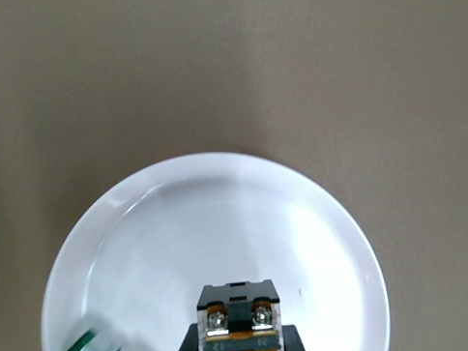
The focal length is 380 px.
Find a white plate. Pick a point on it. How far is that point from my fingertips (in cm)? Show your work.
Where the fingertips would meet: at (244, 343), depth ≈ 16.4 cm
White plate: at (194, 220), depth ≈ 20.5 cm
Forward = object depth - fingertip depth = 20.5 - 16.4 = 4.1 cm
Right of the fingertips ≈ -3.0 cm
Down from the fingertips ≈ -5.2 cm
Distance = √(forward² + right² + down²) = √(4.1² + (-3.0)² + (-5.2)²) = 7.3 cm
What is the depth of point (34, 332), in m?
0.212
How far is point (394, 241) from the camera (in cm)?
21.9
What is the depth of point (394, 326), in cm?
21.9
